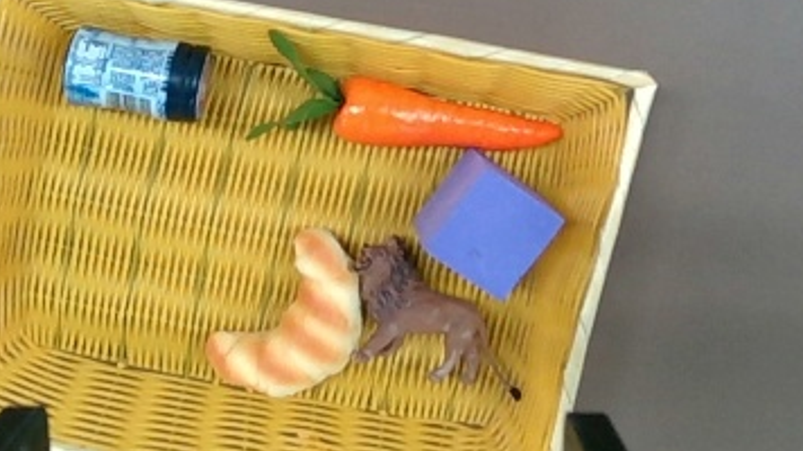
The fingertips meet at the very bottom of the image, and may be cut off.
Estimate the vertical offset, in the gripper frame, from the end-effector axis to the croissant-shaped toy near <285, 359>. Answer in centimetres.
It's 13.7 centimetres down in the gripper's frame.

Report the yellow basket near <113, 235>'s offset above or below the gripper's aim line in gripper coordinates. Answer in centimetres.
The gripper should go 6.7 centimetres down.

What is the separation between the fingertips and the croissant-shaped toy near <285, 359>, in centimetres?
Close to 39.4 centimetres.

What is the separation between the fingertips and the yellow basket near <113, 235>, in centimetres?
Close to 43.7 centimetres.

